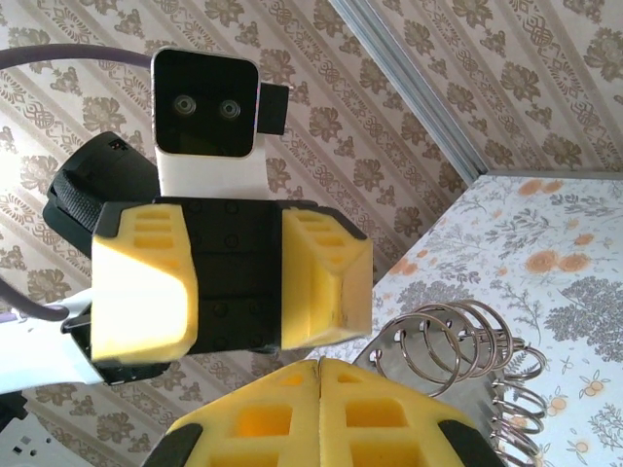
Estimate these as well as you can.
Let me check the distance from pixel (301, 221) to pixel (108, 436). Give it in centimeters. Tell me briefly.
The actual distance between pixel (301, 221) and pixel (108, 436) is close to 81.5cm.
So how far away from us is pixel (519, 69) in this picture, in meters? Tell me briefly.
Pixel (519, 69) sits 0.551m from the camera.
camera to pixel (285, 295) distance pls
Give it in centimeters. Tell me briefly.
The estimated depth of pixel (285, 295) from the camera is 15.4cm.
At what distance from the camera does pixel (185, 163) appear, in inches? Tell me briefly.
The camera is separated from pixel (185, 163) by 6.6in.
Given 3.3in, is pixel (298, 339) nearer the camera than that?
no
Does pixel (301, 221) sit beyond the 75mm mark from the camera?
yes
